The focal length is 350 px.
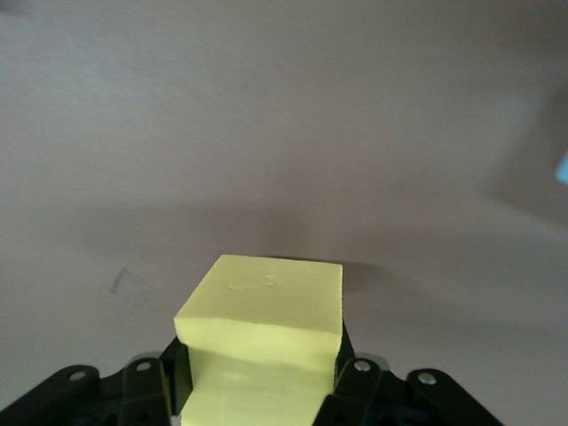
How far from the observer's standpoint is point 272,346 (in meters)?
0.12

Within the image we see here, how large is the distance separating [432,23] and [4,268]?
0.30 m

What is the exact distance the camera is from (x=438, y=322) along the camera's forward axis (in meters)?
0.20

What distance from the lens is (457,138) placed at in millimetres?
188

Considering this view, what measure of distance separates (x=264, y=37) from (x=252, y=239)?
0.12 metres

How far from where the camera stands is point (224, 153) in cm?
20.2

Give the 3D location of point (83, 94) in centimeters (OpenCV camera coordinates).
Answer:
(-12.2, -7.4, 20.6)

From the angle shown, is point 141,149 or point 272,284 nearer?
point 272,284

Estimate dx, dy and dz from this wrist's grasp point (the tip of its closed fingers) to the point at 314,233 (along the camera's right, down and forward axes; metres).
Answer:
(0.027, -0.052, 0.040)

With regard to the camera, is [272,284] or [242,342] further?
[272,284]

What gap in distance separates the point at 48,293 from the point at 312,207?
188 mm

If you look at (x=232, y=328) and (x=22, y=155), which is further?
(x=22, y=155)

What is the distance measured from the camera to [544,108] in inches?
7.11

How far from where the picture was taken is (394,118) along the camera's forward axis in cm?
18.9

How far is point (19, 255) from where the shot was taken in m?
0.23

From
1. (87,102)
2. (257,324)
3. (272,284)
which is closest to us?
(257,324)

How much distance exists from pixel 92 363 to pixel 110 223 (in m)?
0.10

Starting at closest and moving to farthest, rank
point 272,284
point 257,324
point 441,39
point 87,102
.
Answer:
1. point 257,324
2. point 272,284
3. point 441,39
4. point 87,102

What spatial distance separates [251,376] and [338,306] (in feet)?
0.14

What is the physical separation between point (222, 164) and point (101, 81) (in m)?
0.09

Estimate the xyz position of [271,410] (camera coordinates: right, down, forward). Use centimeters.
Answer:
(-0.6, 7.4, 13.1)

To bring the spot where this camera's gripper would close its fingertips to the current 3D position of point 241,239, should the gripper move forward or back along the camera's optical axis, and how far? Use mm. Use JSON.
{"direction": "forward", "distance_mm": 46}

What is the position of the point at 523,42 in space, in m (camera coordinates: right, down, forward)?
(0.122, -0.090, 0.177)

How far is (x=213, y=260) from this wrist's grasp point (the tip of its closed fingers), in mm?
71

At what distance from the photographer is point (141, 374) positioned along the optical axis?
0.357 ft

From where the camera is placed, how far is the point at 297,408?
0.13 metres

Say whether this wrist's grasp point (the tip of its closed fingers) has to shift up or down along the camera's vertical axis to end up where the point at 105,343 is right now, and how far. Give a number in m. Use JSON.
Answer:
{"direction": "down", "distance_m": 0.024}
